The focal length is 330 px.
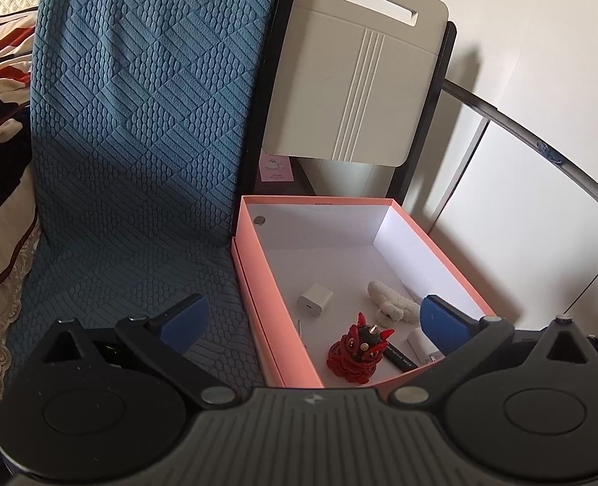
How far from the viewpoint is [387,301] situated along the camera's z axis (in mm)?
516

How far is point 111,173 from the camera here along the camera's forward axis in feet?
1.474

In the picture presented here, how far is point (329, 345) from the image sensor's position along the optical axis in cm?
46.7

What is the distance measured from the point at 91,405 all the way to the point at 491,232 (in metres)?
0.672

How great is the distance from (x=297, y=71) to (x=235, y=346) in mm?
401

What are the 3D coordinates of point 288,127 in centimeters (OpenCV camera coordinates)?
(-1.7, -17.8, 49.0)

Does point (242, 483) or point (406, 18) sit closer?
point (242, 483)

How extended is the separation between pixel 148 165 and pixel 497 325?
0.498 metres

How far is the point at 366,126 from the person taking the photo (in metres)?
0.537

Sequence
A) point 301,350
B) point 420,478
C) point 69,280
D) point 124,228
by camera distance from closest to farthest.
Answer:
point 420,478 < point 301,350 < point 69,280 < point 124,228

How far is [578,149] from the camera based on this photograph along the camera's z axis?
38.5 centimetres

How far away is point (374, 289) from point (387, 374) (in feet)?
0.499

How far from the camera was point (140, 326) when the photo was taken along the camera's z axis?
0.091m

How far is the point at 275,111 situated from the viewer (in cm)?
46.8

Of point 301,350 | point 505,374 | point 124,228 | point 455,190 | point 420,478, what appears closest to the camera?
point 420,478

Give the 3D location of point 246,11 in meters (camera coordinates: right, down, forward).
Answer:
(-0.076, -0.310, 0.363)

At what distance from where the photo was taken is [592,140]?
1.162ft

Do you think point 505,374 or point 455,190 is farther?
point 455,190

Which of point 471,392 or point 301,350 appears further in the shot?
point 301,350

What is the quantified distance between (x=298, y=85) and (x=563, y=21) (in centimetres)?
52.0

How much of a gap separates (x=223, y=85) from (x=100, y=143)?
0.678ft

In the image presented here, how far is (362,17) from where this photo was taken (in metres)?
0.417

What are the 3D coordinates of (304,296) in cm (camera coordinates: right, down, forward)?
(0.8, 8.0, 49.5)
